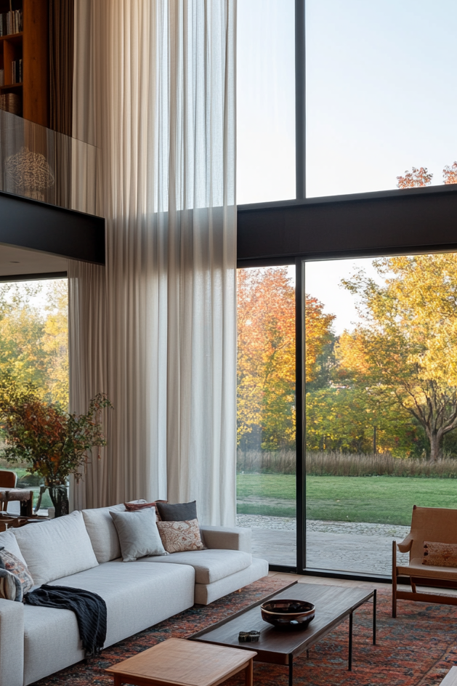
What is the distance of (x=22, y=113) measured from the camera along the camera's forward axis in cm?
850

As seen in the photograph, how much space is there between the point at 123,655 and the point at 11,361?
8.36 metres

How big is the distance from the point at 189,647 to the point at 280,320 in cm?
412

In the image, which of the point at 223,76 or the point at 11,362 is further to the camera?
the point at 11,362

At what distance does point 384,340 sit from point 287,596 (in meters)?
5.39

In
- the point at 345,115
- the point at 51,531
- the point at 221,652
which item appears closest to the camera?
the point at 221,652

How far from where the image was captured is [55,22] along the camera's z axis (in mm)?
8803

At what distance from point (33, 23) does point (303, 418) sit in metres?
5.08

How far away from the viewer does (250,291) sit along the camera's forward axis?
781 centimetres

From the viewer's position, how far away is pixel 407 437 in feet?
31.9

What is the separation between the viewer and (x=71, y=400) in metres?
8.16

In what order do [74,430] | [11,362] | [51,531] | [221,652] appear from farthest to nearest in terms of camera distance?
[11,362]
[74,430]
[51,531]
[221,652]

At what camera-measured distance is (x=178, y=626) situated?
548cm

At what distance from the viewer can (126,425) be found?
7781mm

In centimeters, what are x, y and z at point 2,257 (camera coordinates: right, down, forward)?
(-226, -85, 804)

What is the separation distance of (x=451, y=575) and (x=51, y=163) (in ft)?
16.1

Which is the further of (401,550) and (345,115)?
(345,115)

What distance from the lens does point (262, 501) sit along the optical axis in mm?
7754

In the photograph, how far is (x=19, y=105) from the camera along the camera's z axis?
28.5ft

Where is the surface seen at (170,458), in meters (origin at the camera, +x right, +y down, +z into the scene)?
(-0.55, 1.09, 7.55)

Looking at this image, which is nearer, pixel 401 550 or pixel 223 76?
pixel 401 550

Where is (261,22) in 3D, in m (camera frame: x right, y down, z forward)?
(0.31, -2.99, 7.68)

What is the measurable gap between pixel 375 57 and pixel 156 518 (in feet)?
16.0
